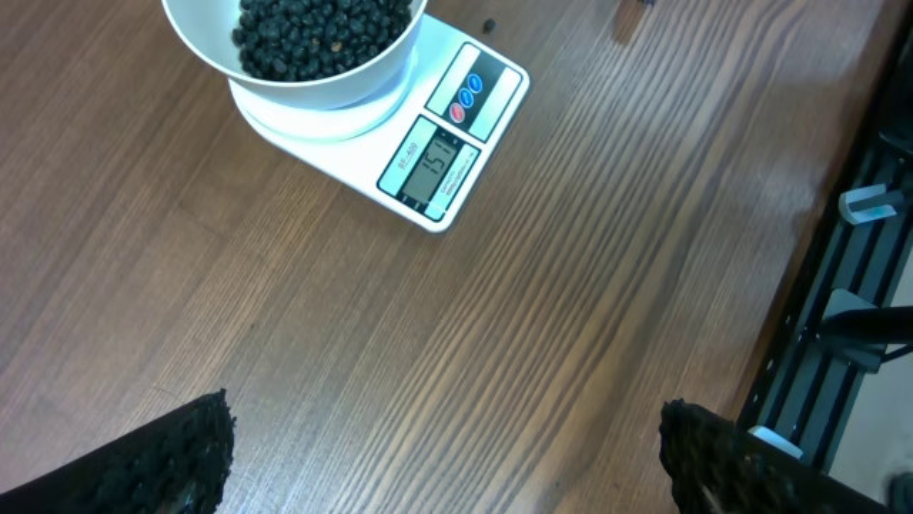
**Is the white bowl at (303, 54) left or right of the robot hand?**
Left.

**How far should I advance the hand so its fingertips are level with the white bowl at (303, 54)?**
Approx. 27.2 cm.

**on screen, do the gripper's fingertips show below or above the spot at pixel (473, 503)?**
Above.

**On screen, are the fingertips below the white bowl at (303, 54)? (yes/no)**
Yes.

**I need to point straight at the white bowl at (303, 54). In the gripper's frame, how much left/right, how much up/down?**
Left by 10.6 cm, up by 5.8 cm.

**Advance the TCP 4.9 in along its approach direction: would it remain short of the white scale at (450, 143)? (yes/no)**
Yes.

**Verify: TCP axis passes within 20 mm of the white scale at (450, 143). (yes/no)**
Yes.

